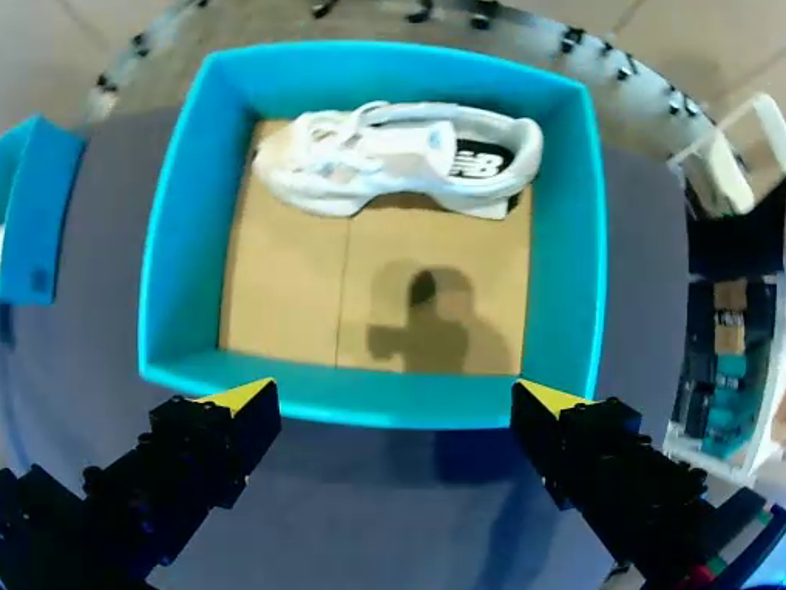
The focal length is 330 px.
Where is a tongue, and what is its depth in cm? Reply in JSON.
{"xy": [428, 141], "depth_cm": 28.0}
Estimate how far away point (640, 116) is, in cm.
126.0
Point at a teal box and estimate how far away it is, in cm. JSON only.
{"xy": [271, 81], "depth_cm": 28.2}
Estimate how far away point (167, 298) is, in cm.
23.6
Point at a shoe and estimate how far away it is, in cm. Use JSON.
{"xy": [355, 161], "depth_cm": 26.0}
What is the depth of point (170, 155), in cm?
22.0
